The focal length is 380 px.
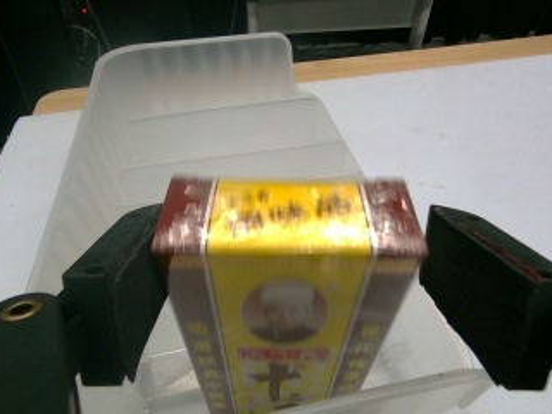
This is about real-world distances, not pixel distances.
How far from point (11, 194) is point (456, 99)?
1.312 feet

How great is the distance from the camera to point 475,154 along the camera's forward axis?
309 millimetres

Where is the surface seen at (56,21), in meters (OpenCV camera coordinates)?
(-0.678, -0.571, 1.118)

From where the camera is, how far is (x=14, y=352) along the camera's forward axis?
2.02 inches

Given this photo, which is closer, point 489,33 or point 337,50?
point 337,50

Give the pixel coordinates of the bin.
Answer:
(188,111)

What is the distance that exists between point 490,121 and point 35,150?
40.2 centimetres

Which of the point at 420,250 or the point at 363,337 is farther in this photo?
the point at 363,337

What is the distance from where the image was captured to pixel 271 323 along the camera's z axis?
8.6 centimetres

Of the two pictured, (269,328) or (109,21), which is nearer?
(269,328)

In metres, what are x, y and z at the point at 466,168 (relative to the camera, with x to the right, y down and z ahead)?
(0.148, -0.030, 0.297)

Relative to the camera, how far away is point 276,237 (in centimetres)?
7.0

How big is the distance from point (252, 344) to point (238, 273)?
0.027 metres

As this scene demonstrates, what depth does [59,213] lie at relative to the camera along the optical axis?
13.6cm

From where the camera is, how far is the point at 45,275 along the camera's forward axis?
123mm

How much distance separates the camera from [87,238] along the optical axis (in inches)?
6.10

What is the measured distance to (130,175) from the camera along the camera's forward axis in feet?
0.671

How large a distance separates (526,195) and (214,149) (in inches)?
8.86
